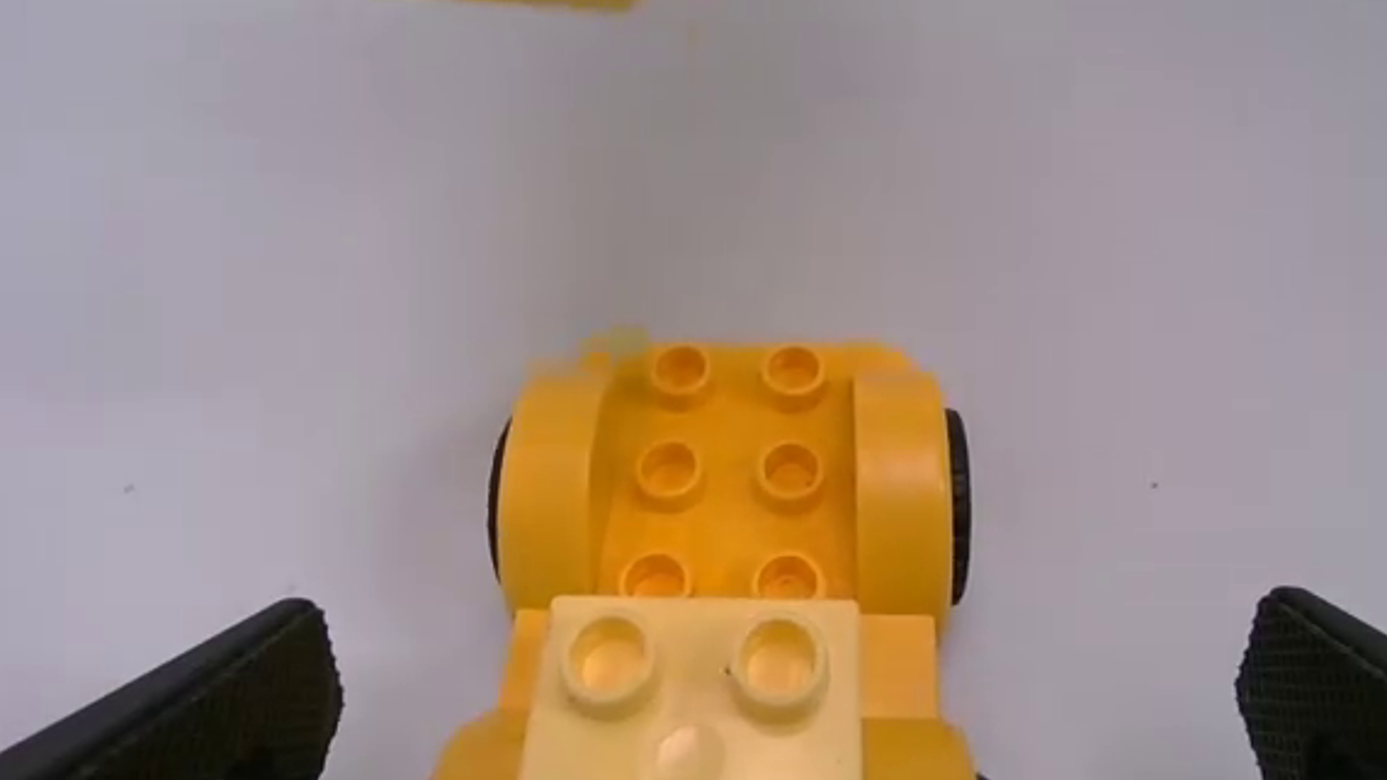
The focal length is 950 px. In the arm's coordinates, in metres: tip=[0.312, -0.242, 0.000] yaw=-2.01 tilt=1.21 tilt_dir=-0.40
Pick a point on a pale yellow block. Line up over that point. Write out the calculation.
Pale yellow block: at (695, 744)
Spot straight below the gripper: (790, 647)
Offset right in the image ≈ -0.009 m
Offset up in the image ≈ -0.010 m
Image right, in the arm's axes = (cos(yaw), sin(yaw)) = (cos(-2.01), sin(-2.01)) = (-0.425, -0.905)
Image up, in the arm's axes = (-sin(yaw), cos(yaw)) = (0.905, -0.425)
Move = offset right × image right + offset up × image up = -0.009 × (-0.425, -0.905) + (-0.010) × (0.905, -0.425) = (-0.005, 0.012) m
Target = tip + move = (0.312, -0.242) + (-0.005, 0.012) = (0.307, -0.230) m
Length of the move = √((-0.005)² + 0.012²) = 0.013 m
Lined up already (within 0.02 m)? 0.013 < 0.02, so yes
